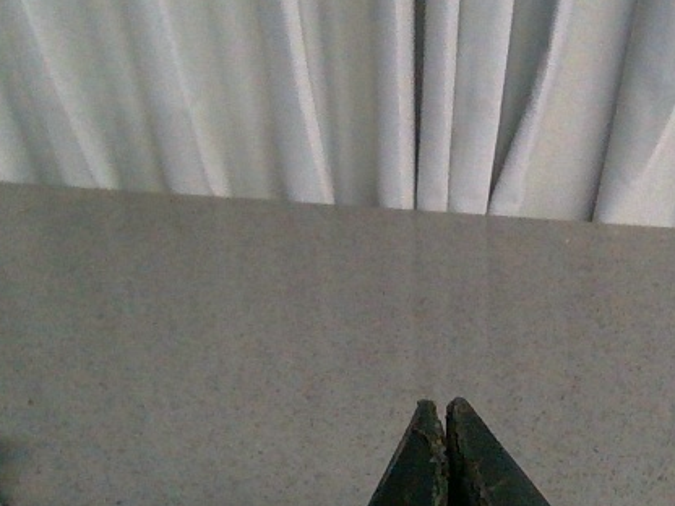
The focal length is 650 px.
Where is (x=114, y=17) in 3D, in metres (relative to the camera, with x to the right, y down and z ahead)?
(-0.215, -0.228, 0.649)

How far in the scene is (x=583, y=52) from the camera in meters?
0.534

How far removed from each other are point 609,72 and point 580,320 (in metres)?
0.221

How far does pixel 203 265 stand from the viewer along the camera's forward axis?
0.600 m

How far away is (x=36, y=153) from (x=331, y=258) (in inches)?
15.96

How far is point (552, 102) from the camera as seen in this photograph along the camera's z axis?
560mm

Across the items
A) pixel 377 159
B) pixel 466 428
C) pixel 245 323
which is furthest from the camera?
pixel 377 159

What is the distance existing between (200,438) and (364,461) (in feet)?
0.349

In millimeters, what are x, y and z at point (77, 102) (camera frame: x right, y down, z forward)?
(-272, -157, 706)

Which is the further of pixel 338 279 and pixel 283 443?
pixel 338 279

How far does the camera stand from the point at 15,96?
0.741 m

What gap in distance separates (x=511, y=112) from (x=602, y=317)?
203mm

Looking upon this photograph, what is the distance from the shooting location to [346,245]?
611mm

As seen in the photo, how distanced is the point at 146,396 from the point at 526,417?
0.256 m

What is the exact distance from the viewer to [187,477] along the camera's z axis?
38.6 centimetres

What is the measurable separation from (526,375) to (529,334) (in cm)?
4.7

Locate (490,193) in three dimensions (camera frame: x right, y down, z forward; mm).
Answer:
(151, -58, 630)

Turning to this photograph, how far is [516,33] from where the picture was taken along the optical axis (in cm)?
53.1

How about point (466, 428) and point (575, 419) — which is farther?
point (575, 419)

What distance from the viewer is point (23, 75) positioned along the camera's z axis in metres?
0.711

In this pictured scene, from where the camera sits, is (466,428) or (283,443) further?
(283,443)

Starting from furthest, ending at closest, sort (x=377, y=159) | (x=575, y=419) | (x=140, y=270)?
1. (x=377, y=159)
2. (x=140, y=270)
3. (x=575, y=419)

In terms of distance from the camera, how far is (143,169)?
74.5 centimetres
